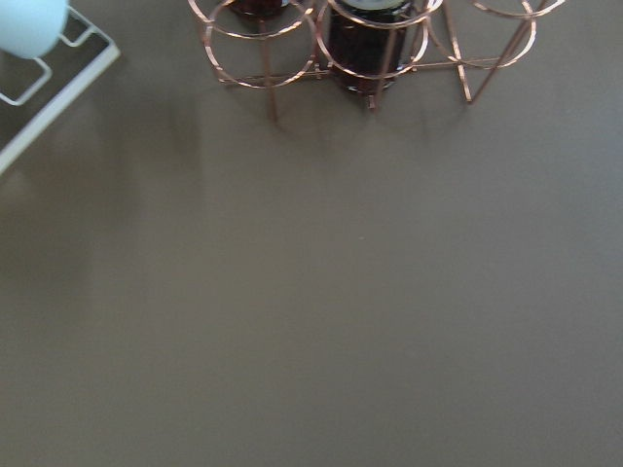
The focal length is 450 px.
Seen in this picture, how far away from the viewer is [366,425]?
13.00 inches

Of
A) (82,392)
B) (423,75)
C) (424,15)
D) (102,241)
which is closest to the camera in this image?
(424,15)

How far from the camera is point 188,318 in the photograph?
0.34 m

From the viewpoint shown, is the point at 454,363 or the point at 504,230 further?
the point at 504,230

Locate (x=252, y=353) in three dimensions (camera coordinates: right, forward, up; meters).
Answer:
(-0.044, 0.335, -0.087)

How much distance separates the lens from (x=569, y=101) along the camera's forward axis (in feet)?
1.33

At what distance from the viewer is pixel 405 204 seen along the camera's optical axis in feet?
1.22

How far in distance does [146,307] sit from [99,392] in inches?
2.59

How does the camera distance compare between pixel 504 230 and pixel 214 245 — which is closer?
pixel 214 245

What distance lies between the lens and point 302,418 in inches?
12.89

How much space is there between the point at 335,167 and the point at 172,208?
0.440 ft

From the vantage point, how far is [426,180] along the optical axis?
378 millimetres

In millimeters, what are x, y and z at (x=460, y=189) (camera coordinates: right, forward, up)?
(124, 379, 39)

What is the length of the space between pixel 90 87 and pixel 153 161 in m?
0.09

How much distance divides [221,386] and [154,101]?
0.23 meters

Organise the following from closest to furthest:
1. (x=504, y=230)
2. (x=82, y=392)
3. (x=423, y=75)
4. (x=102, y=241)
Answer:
(x=82, y=392)
(x=102, y=241)
(x=504, y=230)
(x=423, y=75)

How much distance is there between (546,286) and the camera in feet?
1.20

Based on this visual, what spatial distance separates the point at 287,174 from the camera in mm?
369

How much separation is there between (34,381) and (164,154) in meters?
0.19

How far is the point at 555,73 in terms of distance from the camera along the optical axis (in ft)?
1.35

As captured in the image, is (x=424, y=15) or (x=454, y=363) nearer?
(x=424, y=15)

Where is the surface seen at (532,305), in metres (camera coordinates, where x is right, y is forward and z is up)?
(0.176, 0.361, -0.055)

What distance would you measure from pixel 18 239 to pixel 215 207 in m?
0.15
